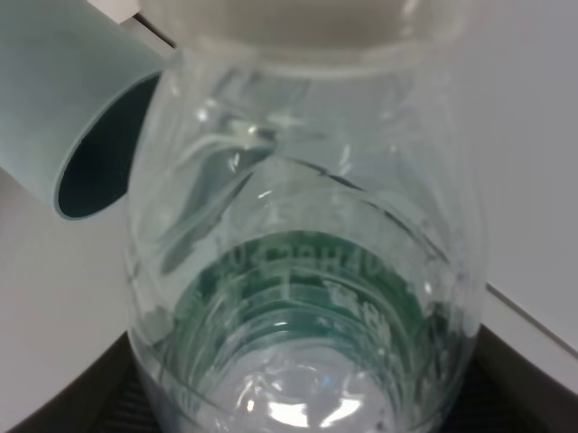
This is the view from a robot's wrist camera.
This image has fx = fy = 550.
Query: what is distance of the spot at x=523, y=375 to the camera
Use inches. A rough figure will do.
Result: Around 4 inches.
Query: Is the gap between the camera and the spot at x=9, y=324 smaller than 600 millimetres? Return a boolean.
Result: true
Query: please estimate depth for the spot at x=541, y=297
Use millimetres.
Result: Estimated at 362 millimetres.
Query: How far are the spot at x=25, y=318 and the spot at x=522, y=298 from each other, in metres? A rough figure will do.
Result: Somewhere around 0.35 metres.
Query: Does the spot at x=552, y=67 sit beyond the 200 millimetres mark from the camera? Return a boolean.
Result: true
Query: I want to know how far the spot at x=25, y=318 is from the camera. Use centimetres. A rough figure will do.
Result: The camera is 40 centimetres from the spot at x=25, y=318.
